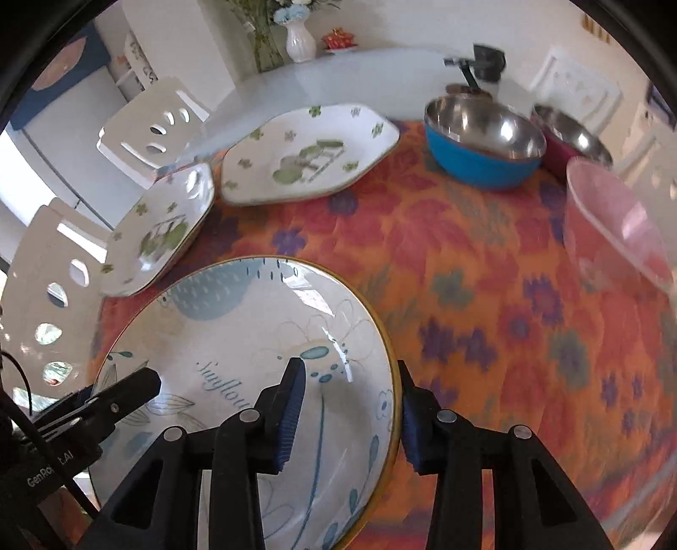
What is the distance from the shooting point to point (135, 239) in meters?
0.263

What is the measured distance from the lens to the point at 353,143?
254 millimetres

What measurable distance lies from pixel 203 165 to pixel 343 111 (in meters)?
0.181

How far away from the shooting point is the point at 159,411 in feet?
0.452

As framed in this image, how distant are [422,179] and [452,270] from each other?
0.340ft

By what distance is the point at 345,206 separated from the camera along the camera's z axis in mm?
223

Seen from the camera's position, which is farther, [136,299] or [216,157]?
[216,157]

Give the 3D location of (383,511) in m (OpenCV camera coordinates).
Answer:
(0.028, 0.134, 0.124)

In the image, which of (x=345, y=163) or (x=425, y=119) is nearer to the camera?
(x=425, y=119)

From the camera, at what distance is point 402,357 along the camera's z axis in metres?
0.163

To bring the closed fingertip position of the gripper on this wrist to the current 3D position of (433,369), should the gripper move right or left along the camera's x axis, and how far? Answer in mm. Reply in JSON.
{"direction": "right", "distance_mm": 59}

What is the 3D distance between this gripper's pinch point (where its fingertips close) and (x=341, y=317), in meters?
0.029

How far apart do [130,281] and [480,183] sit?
37.6 centimetres

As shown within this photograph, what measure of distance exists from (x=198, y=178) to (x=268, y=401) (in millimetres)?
284

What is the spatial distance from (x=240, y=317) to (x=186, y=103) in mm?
722

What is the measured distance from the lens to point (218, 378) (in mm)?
152

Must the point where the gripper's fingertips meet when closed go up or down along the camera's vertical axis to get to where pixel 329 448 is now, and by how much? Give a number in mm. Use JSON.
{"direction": "down", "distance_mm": 35}

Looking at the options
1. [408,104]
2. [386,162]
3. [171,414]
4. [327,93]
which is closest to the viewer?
[171,414]

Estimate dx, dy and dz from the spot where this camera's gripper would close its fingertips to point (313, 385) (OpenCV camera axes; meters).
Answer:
(-0.016, 0.011, 0.009)

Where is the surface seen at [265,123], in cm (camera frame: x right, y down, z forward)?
(-9.6, -22.7, 26.9)

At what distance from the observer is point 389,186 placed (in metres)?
0.225

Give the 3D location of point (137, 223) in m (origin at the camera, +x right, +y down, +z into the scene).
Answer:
(-0.280, -0.106, 0.268)

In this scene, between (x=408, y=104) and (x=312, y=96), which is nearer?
(x=408, y=104)

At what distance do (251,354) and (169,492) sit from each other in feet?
0.382

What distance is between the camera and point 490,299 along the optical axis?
0.547 feet

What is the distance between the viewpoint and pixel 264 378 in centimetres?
14.6

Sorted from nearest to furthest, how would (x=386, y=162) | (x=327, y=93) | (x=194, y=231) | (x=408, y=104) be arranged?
1. (x=194, y=231)
2. (x=386, y=162)
3. (x=408, y=104)
4. (x=327, y=93)
